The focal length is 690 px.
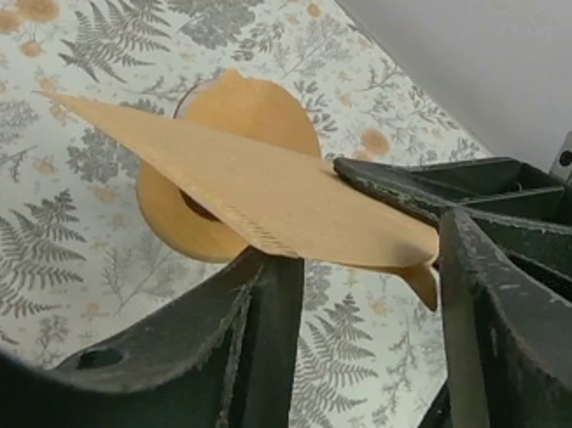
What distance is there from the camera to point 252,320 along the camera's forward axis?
92mm

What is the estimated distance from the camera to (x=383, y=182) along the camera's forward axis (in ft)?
0.650

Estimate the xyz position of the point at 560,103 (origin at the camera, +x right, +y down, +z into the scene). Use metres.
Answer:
(0.376, -0.149, 0.892)

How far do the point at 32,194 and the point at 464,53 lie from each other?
59.3cm

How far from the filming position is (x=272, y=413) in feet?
0.353

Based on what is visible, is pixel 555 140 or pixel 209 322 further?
pixel 555 140

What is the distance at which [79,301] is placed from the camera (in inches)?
24.70

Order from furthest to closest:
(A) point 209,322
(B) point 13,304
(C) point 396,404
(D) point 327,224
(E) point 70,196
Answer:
(C) point 396,404, (E) point 70,196, (B) point 13,304, (D) point 327,224, (A) point 209,322

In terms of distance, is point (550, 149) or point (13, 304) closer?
point (13, 304)

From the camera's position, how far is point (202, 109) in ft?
1.616

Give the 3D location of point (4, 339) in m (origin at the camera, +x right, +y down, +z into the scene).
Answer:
(-0.221, 0.098, 0.591)

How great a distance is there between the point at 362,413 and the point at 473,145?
422 millimetres

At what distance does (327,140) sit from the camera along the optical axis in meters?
0.825

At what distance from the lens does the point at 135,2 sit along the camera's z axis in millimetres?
793

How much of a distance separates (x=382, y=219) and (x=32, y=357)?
1.588 feet

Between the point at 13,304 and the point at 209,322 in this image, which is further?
the point at 13,304

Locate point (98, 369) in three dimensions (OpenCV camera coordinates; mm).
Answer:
(-11, 9, 43)

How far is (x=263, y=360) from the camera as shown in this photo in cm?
9.9

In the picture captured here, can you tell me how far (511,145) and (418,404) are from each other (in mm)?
437

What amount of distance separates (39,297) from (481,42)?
63.4 centimetres

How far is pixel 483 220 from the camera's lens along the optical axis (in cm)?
19.2

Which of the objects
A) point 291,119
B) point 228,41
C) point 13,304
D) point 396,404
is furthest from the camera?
point 228,41

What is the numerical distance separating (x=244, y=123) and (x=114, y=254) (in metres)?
0.205
